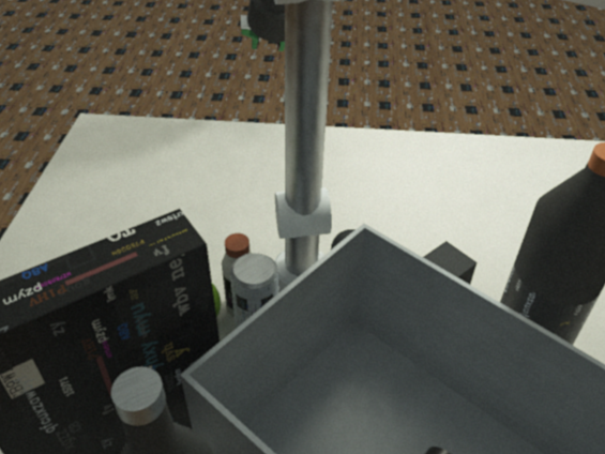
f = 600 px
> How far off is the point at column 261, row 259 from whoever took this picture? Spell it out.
Sixty-seven centimetres
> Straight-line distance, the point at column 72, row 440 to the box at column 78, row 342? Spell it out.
Thirteen centimetres
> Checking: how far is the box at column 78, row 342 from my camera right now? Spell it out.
Forty-eight centimetres
